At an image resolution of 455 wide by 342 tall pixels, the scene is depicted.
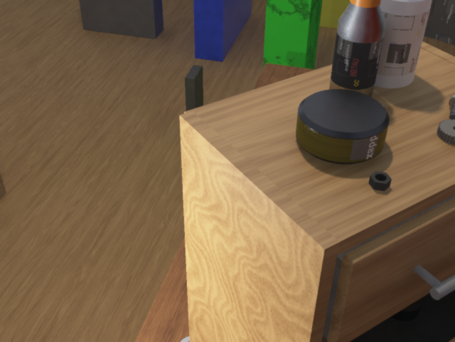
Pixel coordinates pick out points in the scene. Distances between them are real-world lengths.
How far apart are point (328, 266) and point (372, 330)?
285 millimetres

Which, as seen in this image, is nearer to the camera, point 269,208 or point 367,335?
point 269,208

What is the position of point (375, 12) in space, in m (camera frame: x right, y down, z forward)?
(0.146, -0.156, 0.569)

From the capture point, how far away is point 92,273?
219.9 cm

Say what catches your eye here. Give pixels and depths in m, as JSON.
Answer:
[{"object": "can", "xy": [342, 126], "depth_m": 0.517}]

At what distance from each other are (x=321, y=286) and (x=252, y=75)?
3070 mm

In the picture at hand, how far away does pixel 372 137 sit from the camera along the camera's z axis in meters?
0.514

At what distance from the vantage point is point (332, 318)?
20.17 inches

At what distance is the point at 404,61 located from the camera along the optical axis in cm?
62.5

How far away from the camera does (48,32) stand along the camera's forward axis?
3.910m

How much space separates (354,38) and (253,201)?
20.0cm

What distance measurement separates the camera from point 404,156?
21.33 inches

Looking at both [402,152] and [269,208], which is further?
[402,152]

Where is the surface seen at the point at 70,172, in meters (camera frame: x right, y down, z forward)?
(-0.731, 0.008, 2.692)

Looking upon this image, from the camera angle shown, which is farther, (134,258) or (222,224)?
(134,258)

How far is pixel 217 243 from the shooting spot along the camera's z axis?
2.027 ft

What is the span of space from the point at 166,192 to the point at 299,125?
2083 mm

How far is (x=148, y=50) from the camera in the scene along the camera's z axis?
371.5 cm
